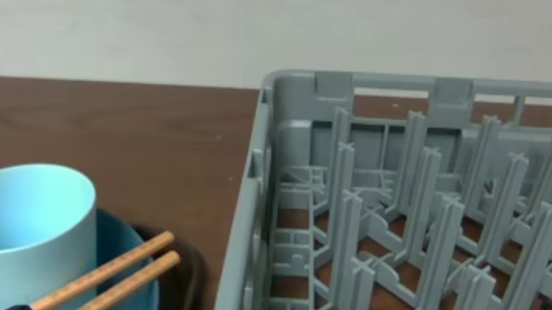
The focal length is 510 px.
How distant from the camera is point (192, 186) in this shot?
0.429 metres

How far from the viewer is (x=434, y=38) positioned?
559 millimetres

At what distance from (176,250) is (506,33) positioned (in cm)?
42.6

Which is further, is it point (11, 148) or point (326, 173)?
point (11, 148)

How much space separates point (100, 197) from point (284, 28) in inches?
11.03

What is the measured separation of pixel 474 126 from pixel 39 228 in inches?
12.61

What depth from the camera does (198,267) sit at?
344 millimetres

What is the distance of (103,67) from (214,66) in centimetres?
13.5

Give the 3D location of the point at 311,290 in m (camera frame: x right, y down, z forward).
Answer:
(0.021, 0.083, 0.308)

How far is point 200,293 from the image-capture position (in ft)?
1.061

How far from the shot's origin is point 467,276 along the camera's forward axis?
229mm

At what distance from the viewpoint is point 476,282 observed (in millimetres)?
223

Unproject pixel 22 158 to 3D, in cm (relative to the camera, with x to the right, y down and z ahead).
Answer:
(-23.0, 0.3, 45.7)

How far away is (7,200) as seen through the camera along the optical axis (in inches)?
10.93

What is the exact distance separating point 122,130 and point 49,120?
8.1 cm

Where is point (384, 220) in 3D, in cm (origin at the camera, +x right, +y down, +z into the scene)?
(8.2, 5.0, 38.3)

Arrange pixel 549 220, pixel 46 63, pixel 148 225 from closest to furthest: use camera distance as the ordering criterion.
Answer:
pixel 549 220, pixel 148 225, pixel 46 63

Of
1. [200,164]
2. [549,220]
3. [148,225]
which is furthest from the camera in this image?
[200,164]

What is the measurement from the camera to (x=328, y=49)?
57.6 centimetres

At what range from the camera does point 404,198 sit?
0.390 m

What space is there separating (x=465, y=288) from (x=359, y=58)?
0.388m

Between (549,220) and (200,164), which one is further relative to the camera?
(200,164)
